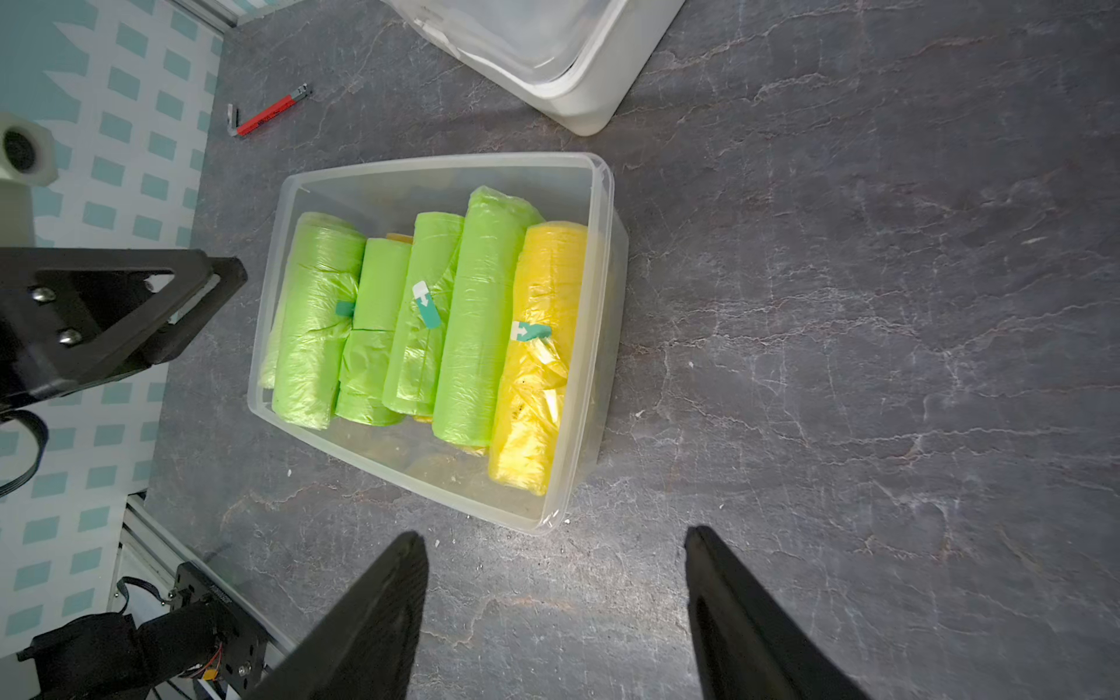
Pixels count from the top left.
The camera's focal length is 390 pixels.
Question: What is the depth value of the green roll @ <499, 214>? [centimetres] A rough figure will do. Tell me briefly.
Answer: In this image, the depth of the green roll @ <499, 214> is roughly 24 centimetres.

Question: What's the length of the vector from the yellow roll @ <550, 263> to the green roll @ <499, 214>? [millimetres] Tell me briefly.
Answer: The yellow roll @ <550, 263> and the green roll @ <499, 214> are 48 millimetres apart.

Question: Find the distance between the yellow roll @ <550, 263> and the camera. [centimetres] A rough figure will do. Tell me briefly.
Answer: Measured from the camera, the yellow roll @ <550, 263> is 21 centimetres away.

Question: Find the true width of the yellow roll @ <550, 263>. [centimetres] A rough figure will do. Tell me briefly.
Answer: For the yellow roll @ <550, 263>, the width is 4 centimetres.

